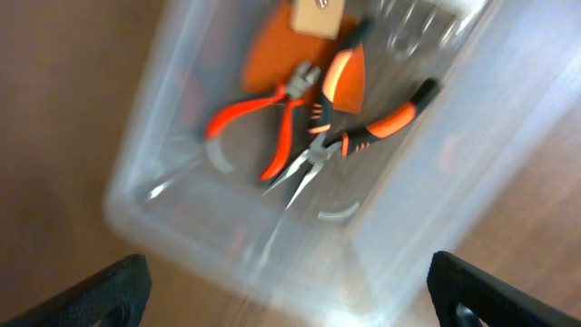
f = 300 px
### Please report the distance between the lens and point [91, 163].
0.257 metres.

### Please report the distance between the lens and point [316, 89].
0.224 metres.

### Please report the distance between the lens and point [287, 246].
0.276 metres.

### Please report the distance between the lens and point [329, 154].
0.243 metres.

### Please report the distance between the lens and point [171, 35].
0.224 metres.

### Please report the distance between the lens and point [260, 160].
0.251 metres.

